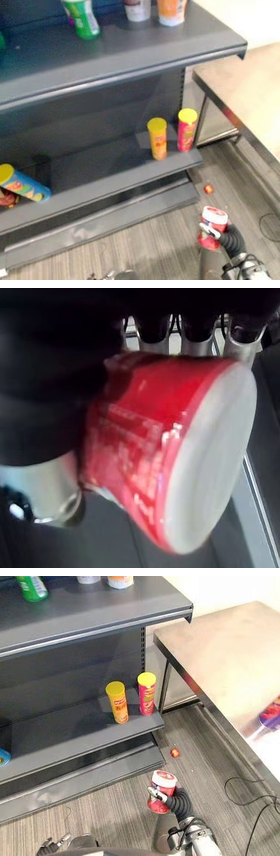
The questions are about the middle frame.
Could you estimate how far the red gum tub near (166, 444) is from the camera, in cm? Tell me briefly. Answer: I'd say 6.2 cm.
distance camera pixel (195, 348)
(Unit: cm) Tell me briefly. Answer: 13.2 cm or so.
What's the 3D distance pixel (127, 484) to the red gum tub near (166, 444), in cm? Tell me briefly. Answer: About 2.0 cm apart.
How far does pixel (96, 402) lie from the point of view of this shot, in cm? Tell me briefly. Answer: I'd estimate 8.1 cm.
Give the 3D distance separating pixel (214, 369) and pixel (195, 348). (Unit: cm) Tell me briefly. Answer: 7.4 cm or so.
